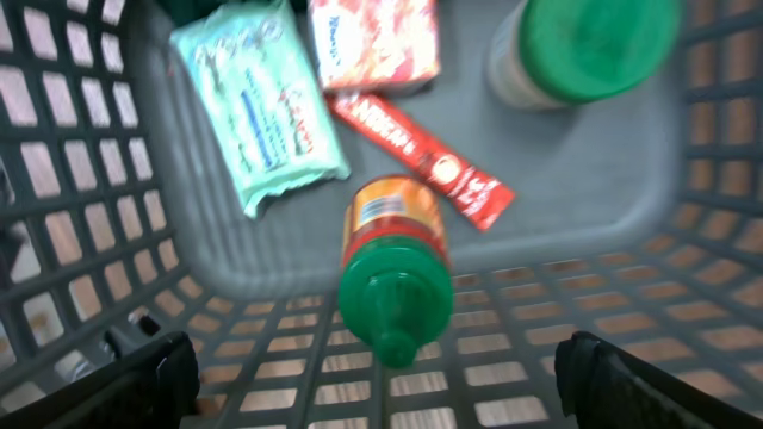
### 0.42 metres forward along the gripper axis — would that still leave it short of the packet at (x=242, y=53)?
No.

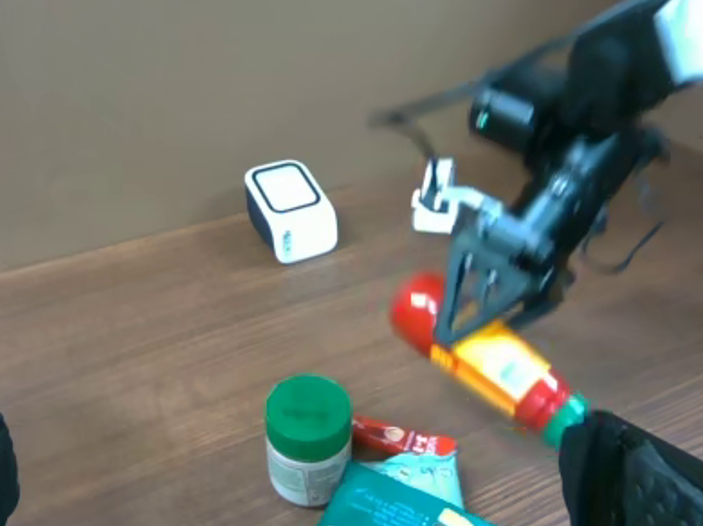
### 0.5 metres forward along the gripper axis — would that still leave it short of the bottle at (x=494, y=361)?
No.

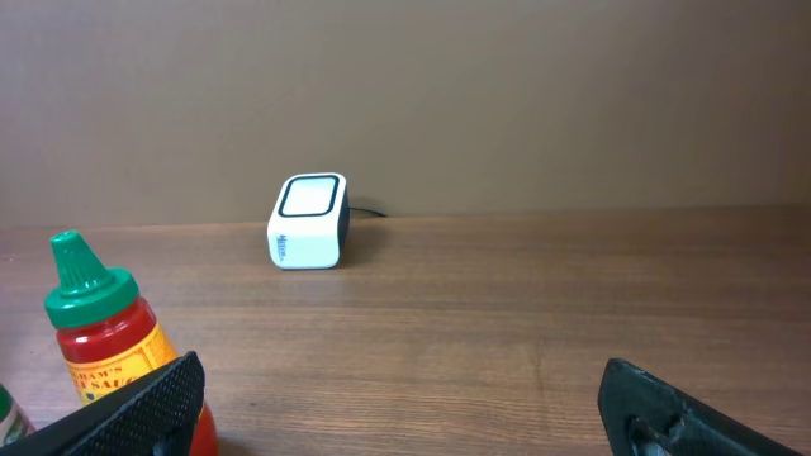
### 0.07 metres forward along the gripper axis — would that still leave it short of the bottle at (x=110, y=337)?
Yes.

